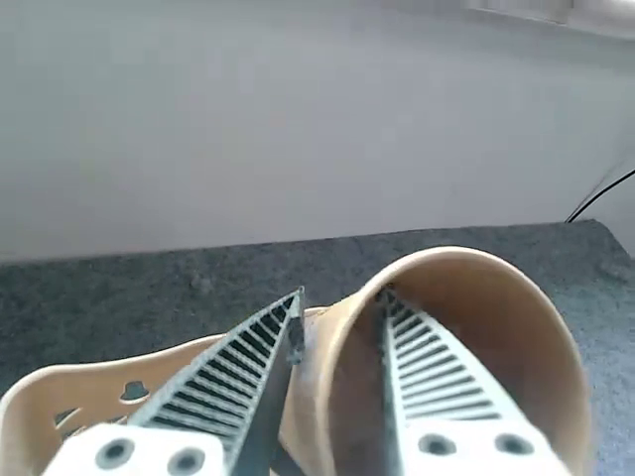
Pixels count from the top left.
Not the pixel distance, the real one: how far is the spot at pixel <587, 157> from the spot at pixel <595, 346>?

21.8 centimeters

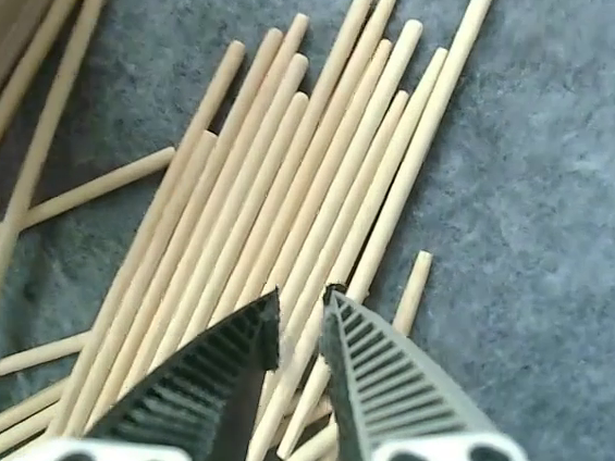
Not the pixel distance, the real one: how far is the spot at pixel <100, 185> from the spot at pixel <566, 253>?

14.8 centimeters

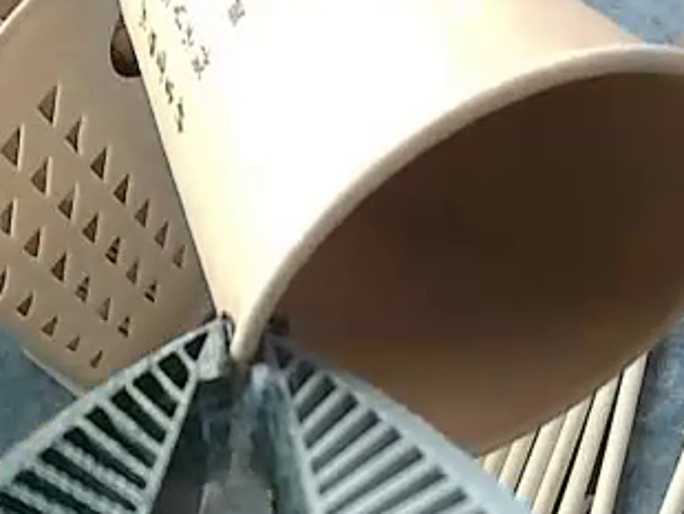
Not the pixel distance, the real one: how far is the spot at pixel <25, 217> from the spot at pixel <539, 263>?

16.2 centimeters

